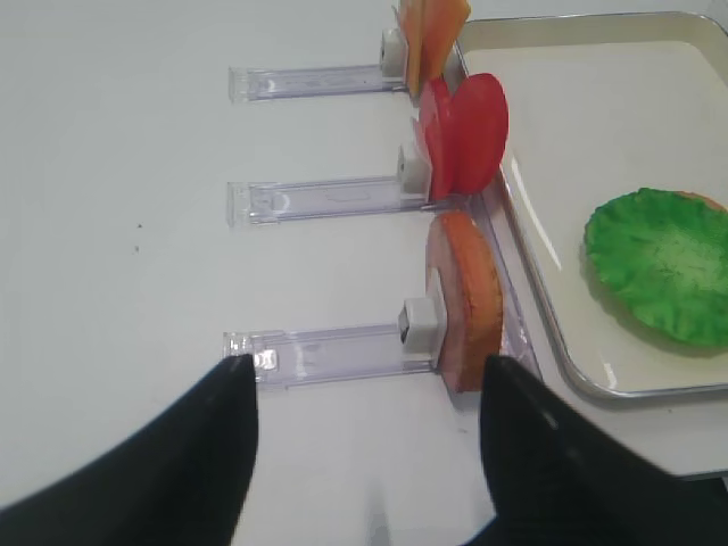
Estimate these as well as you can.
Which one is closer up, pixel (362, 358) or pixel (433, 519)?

pixel (433, 519)

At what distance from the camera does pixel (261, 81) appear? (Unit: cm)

49.3

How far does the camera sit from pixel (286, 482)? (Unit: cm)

29.8

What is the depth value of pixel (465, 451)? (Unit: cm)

31.0

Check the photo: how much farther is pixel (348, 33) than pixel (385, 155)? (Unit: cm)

9.4

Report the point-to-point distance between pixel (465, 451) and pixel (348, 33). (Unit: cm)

39.7

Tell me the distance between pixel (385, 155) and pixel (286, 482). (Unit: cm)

25.2

